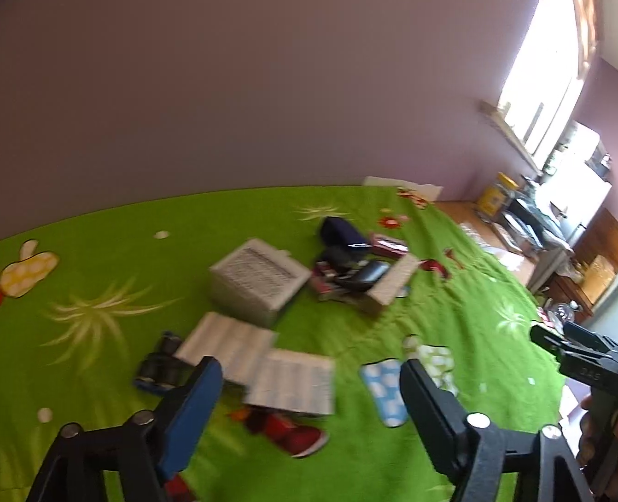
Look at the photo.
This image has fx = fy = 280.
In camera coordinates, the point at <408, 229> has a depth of 38cm.
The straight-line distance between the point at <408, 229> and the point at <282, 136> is 21cm.
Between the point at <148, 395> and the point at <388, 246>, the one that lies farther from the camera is the point at <388, 246>.
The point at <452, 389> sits 19cm from the camera.
